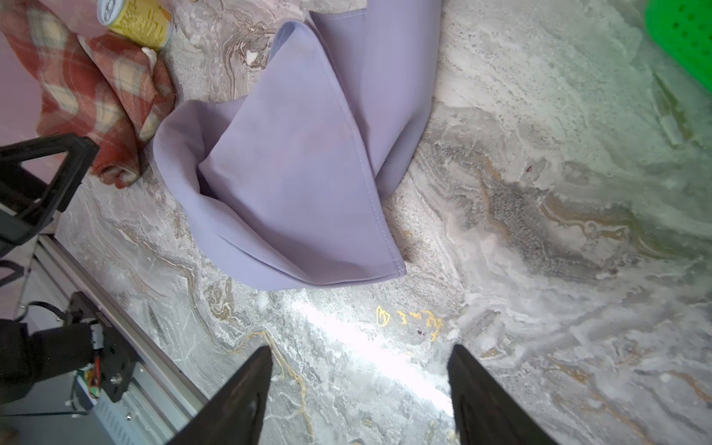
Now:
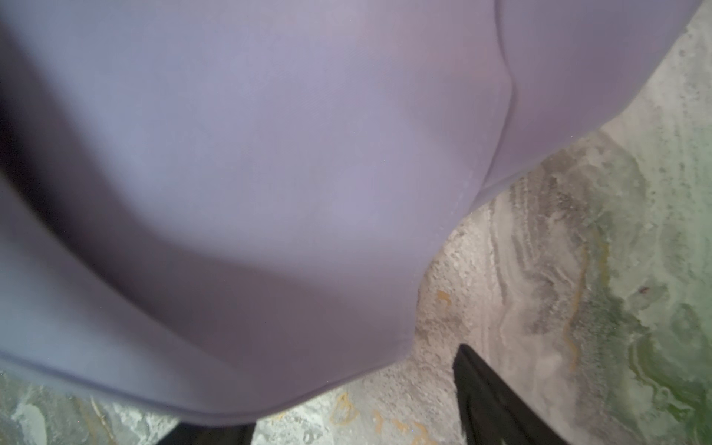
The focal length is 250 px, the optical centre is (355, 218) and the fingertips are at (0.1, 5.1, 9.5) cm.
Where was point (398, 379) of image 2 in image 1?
[403, 287]
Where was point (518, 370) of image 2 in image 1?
[470, 254]
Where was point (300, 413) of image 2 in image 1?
[362, 326]
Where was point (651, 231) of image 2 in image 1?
[512, 135]
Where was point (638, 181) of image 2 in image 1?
[487, 116]
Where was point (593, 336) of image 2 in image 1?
[509, 212]
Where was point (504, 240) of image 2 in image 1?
[425, 188]
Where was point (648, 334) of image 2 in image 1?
[550, 193]
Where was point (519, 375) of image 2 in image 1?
[472, 257]
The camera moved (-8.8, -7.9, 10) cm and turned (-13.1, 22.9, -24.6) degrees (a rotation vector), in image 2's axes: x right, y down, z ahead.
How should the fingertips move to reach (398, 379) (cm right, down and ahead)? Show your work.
In image 1: (403, 287)
Lens distortion: small
Without the rotation = (403, 287) rotated by (13.1, -22.9, 24.6) degrees = (284, 222)
Parallax in y = 222 - 379 = -157 px
Pixels from centre = 222 - 218 = 4 px
Depth = (focal length · move down - pixels from centre · move ahead) / parallax = (250 · (-7.9) - 4 · 10) / (-157) = (-1975 - 40) / (-157) = -2015 / (-157) = 12.8 cm
Right of the camera ≈ 2.2 cm
Down from the camera ≈ 7.6 cm
Offset = (right, down, depth) - fingertips = (2.2, 7.6, 12.8) - (0.1, 5.1, 9.5) = (2.1, 2.5, 3.3) cm
If I closed now, would that point be between the fingertips? no
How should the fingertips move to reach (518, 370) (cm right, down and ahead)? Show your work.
In image 1: (470, 254)
Lens distortion: small
Without the rotation = (470, 254) rotated by (13.1, -22.9, 24.6) degrees = (353, 217)
Parallax in x = 353 - 518 = -165 px
Pixels from centre = 353 - 355 = -2 px
Depth = (focal length · move right - pixels from centre · move ahead) / parallax = (250 · (-8.8) - (-2) · 10) / (-165) = (-2200 - (-20)) / (-165) = -2180 / (-165) = 13.2 cm
Right of the camera ≈ 8.6 cm
Down from the camera ≈ 7.5 cm
Offset = (right, down, depth) - fingertips = (8.6, 7.5, 13.2) - (0.1, 5.1, 9.5) = (8.5, 2.4, 3.7) cm
If I closed now, would that point be between the fingertips? no
